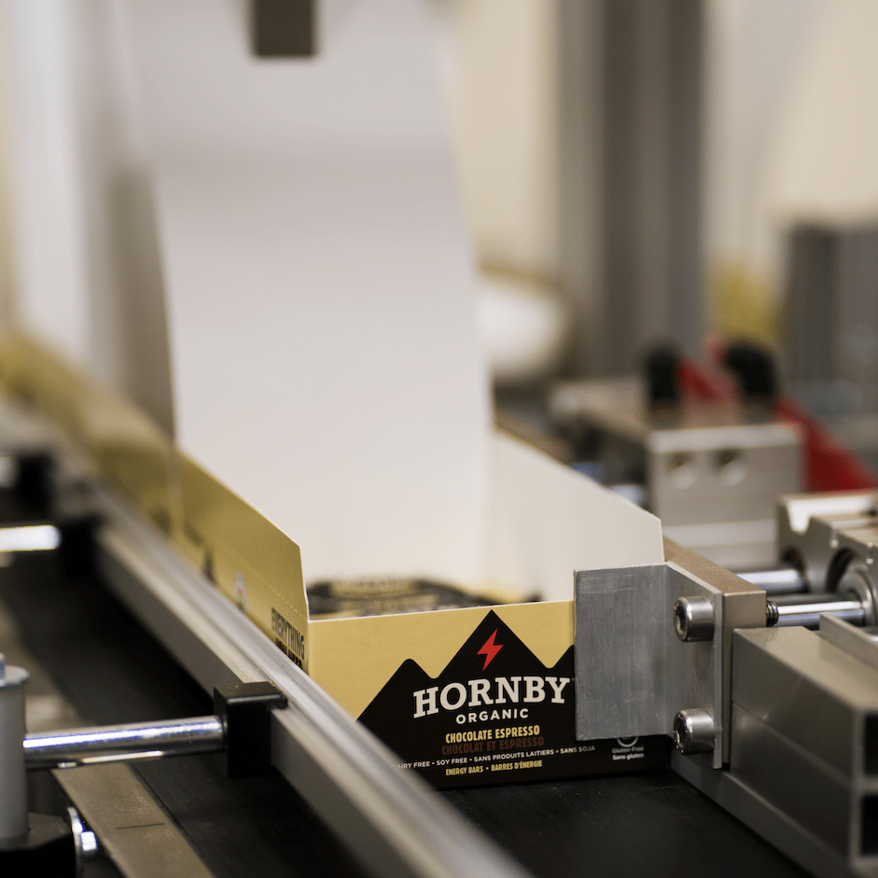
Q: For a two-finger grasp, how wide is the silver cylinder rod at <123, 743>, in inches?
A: 0.5 inches
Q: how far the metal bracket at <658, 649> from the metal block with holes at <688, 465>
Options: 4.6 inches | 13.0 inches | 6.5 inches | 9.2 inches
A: 13.0 inches
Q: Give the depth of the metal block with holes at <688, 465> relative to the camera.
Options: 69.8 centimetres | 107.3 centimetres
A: 107.3 centimetres
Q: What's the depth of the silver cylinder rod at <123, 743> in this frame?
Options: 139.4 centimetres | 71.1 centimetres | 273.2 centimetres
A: 71.1 centimetres
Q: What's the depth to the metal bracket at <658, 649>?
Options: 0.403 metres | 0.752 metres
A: 0.752 metres
